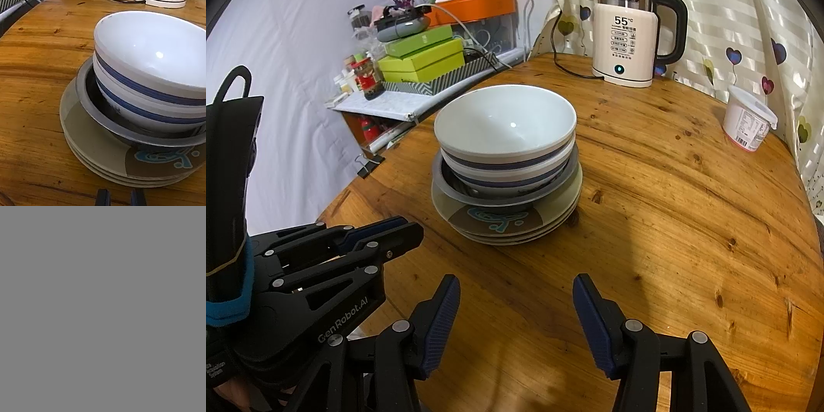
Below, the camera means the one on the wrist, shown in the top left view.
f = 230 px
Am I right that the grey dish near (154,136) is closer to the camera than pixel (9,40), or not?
Yep
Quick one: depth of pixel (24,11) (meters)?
Depth: 0.577 m.
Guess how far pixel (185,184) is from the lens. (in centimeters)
Depth: 18.8 cm.
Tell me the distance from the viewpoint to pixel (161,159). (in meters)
0.170 m, roughly.
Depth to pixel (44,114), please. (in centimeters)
I'd estimate 24.6 cm.
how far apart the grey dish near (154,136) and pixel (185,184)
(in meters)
Approximately 0.070 m.
